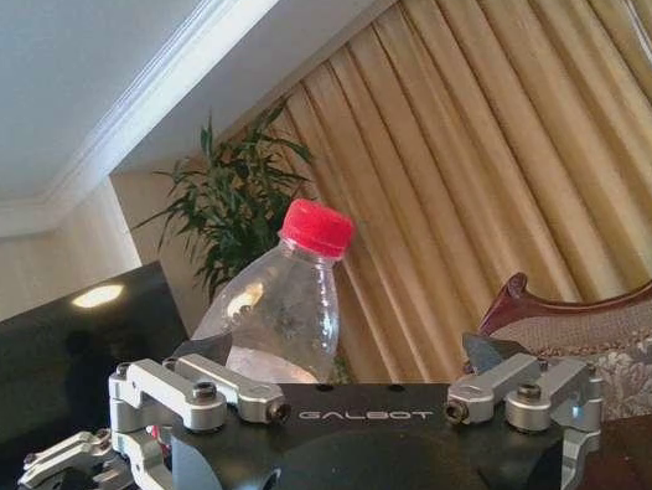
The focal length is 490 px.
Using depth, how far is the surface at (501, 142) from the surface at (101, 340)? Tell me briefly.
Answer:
Close to 2.11 m.
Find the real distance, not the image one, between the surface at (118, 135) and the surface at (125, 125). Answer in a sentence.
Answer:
It comes to 0.07 m.
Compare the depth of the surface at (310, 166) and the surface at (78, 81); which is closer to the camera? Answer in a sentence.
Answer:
It's the surface at (78, 81).
